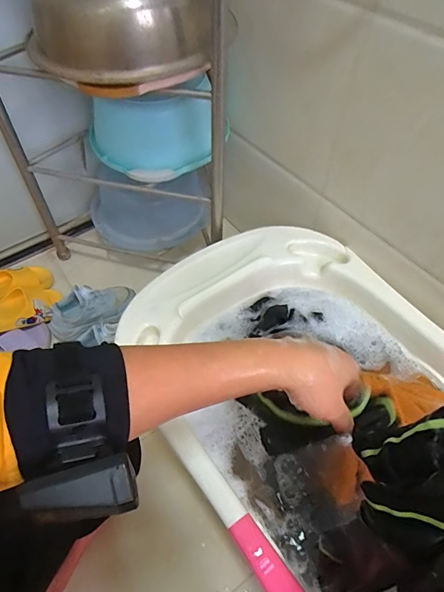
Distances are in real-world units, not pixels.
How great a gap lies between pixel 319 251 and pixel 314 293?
0.271 ft

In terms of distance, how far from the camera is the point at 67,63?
58.9 centimetres

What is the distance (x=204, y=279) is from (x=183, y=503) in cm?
42.3

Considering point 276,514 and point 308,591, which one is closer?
point 308,591

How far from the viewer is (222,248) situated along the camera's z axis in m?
0.805

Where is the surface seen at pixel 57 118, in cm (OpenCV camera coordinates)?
(-41.8, -44.6, 100.5)

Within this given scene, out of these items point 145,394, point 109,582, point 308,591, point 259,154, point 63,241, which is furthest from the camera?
point 63,241

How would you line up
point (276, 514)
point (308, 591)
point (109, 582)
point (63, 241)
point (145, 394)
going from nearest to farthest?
point (145, 394), point (308, 591), point (276, 514), point (109, 582), point (63, 241)

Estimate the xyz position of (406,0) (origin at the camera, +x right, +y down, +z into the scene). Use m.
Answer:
(0.217, -0.348, 0.511)

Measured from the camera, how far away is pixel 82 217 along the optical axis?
1.130 meters

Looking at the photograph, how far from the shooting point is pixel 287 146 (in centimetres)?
81.6

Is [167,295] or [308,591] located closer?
[308,591]

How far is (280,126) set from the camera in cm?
81.1

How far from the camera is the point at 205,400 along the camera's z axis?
0.296 m

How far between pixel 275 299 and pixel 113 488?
1.954 ft

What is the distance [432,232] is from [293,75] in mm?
366

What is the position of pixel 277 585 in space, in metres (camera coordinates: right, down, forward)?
(0.067, 0.356, 0.477)

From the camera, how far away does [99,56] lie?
568 mm

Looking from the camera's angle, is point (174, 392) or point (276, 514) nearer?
point (174, 392)

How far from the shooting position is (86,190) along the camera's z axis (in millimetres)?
1064

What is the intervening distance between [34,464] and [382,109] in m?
0.657

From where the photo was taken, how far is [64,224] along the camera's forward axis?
3.649 feet

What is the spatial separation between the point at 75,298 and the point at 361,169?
645 millimetres
